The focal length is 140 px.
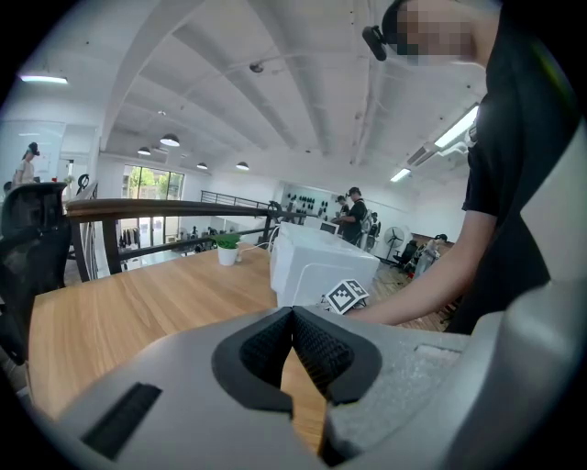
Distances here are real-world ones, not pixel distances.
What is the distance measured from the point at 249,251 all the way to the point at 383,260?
206.50 inches

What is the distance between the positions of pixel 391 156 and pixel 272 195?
179.60 inches

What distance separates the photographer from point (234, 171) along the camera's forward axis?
5954 millimetres

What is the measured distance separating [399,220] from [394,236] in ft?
2.01

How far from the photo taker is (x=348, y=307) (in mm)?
296

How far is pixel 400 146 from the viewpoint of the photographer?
9.107 feet

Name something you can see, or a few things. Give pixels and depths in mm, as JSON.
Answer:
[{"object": "microwave", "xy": [316, 262], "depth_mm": 382}]

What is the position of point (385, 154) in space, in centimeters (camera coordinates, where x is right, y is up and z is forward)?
(286.8, 255.7, 346.2)

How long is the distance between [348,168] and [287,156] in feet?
8.26

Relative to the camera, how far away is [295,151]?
16.979 ft

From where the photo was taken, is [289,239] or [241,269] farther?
[241,269]

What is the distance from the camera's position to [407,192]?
4123 millimetres

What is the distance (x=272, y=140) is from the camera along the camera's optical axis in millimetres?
4931

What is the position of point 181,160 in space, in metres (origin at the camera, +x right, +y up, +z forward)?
(-4.712, 3.267, 4.507)

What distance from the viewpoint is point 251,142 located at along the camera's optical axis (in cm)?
481.0

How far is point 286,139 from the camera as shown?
4508 millimetres

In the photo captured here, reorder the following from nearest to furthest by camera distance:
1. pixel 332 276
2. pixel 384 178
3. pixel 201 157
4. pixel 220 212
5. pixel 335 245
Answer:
pixel 332 276 < pixel 335 245 < pixel 220 212 < pixel 384 178 < pixel 201 157
